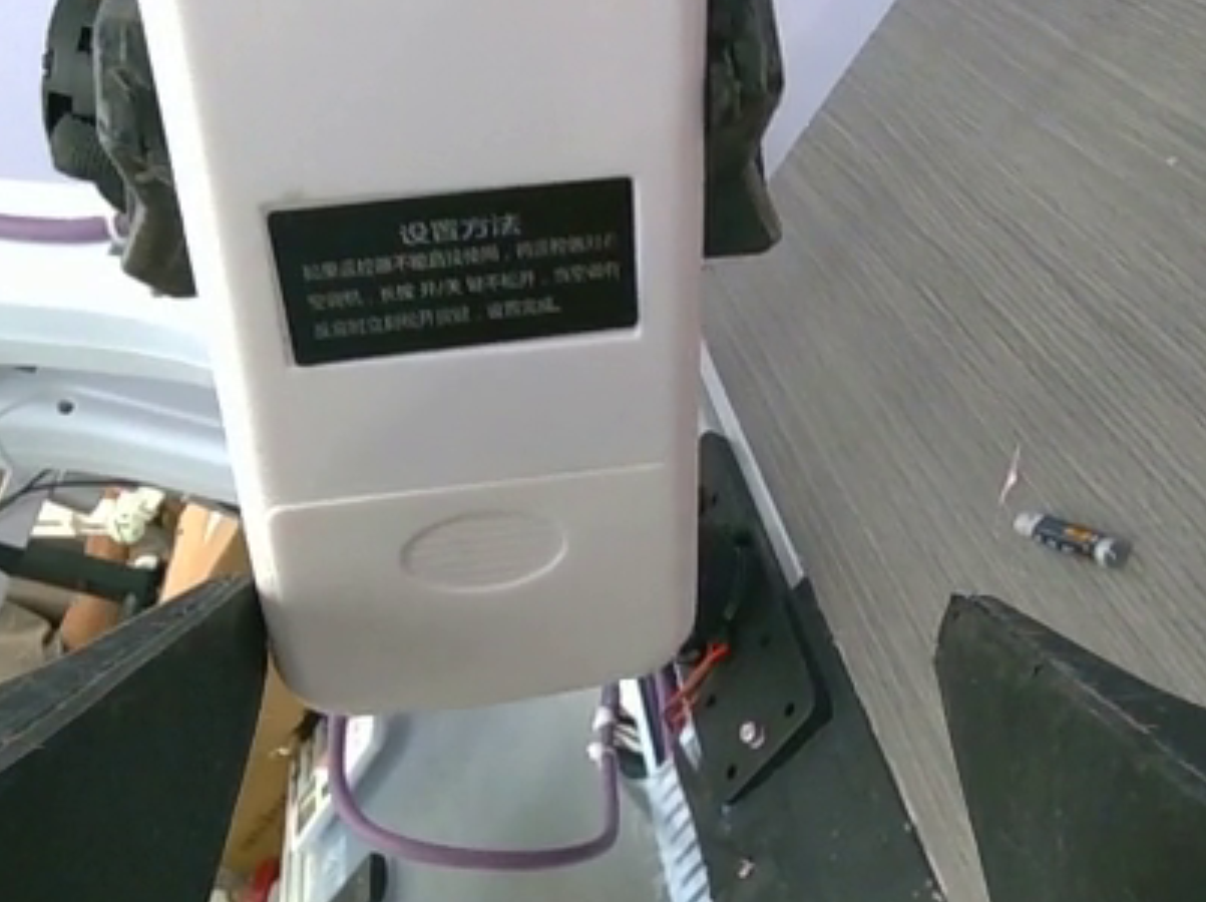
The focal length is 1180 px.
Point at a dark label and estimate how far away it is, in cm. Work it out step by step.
Position in the image: (512, 266)
Opposite edges: (281, 290), (631, 255)
Apparent size = √((631 − 281)² + (290 − 255)²) = 352 px
Physical size ≈ 3.5 cm
Depth = focal length × physical size ÷ apparent size = 1180 × 3.5 ÷ 352 = 11.7 cm
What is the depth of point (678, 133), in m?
0.117
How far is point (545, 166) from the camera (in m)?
0.115
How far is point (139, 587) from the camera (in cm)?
108.5
